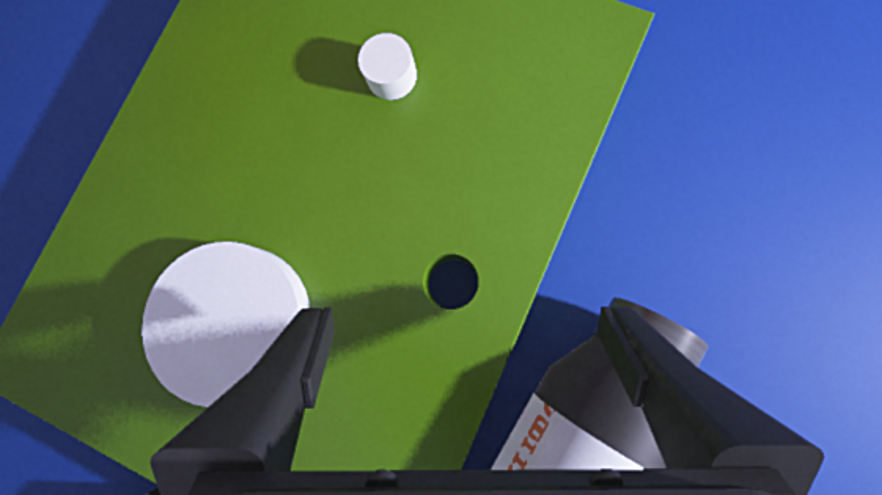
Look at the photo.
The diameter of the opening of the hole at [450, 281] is 2 cm.
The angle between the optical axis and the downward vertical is 9 degrees.
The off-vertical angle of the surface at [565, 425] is 51 degrees.
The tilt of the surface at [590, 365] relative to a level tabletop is 55 degrees.
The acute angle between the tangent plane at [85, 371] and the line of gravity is 90 degrees.
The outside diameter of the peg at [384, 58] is 2 cm.
